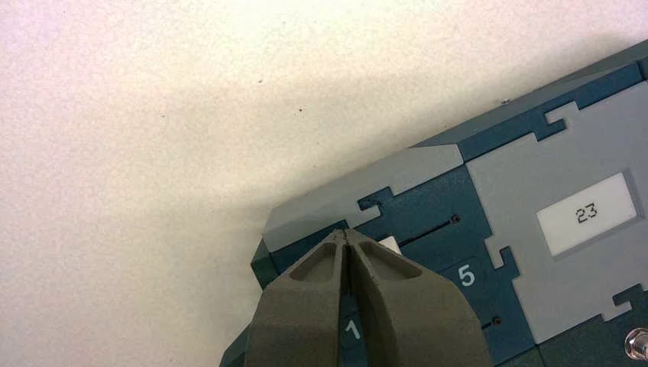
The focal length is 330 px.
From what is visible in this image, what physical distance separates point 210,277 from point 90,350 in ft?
0.324

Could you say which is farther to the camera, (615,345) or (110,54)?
(110,54)

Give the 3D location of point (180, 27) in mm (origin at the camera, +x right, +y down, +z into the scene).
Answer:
(-96, -107, 221)

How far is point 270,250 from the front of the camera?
0.149 metres

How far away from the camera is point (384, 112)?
9.36 inches

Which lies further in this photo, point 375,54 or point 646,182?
point 375,54

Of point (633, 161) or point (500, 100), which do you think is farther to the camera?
point (500, 100)

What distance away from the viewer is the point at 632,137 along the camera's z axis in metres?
0.160

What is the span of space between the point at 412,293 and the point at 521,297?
11.4 cm

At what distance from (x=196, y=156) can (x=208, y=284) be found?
0.091 m

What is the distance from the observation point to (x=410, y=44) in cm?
23.5

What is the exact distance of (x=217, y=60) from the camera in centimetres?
22.5

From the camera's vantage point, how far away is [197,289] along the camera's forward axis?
0.773 ft

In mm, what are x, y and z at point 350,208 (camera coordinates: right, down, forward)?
(12, 10, 151)

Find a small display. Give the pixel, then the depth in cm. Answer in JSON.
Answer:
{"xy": [585, 215], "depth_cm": 16.2}

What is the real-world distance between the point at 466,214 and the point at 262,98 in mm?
152

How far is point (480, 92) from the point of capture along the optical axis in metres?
0.243

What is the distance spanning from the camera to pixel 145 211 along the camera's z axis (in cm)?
22.9
